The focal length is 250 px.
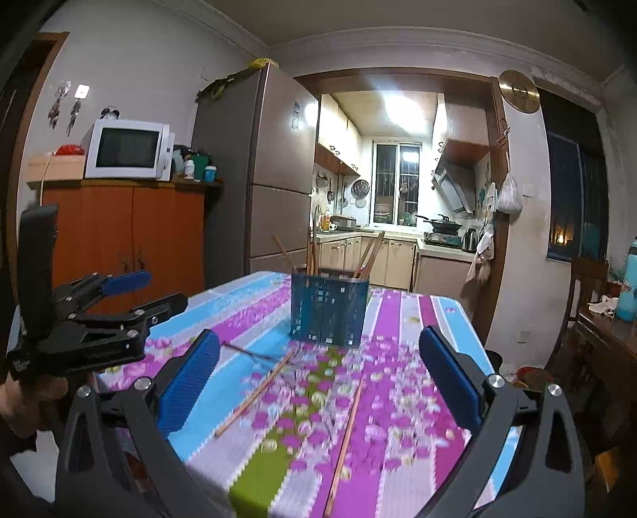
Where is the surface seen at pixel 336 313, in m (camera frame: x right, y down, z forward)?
(0.030, 0.089, 0.433)

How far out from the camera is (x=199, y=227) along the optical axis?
1.091 metres

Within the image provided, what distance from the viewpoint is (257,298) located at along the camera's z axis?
678mm

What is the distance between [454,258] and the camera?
5.189ft

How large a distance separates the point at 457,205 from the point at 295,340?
8.245 ft

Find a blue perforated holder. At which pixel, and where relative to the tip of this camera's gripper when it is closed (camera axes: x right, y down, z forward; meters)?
(329,313), offset (0.016, 0.053, 0.307)

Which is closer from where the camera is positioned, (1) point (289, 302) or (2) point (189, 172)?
(1) point (289, 302)

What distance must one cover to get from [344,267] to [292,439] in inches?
96.76

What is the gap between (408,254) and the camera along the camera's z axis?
3.056m

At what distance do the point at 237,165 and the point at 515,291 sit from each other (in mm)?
1794

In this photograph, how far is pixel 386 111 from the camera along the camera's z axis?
96.61 inches

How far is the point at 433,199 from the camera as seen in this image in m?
3.213

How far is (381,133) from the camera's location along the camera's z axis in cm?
321.8

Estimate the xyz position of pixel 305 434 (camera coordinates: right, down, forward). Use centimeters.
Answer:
(-1.6, 20.2, 23.7)

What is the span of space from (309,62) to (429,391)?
2.168m

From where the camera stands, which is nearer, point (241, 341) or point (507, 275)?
point (241, 341)

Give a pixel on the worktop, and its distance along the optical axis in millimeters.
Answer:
(247, 295), 697 millimeters

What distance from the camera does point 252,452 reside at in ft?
0.656

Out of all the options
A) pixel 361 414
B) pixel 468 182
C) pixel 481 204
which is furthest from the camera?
pixel 468 182
